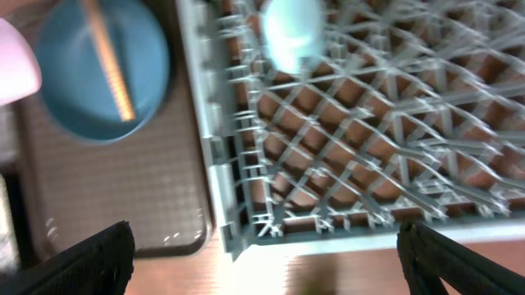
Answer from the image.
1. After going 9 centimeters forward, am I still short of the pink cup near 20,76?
Yes.
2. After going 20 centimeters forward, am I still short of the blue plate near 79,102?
Yes.
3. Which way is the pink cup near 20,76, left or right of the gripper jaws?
left
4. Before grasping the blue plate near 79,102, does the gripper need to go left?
Yes.
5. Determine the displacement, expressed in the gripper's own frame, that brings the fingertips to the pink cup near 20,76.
Left: 18.4 centimeters, up: 3.6 centimeters, forward: 13.2 centimeters.
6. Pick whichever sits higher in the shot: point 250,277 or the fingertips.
The fingertips.
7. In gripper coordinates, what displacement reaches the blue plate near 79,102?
Left: 27.6 centimeters, down: 3.4 centimeters, forward: 31.7 centimeters.
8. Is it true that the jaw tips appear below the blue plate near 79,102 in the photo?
Yes.
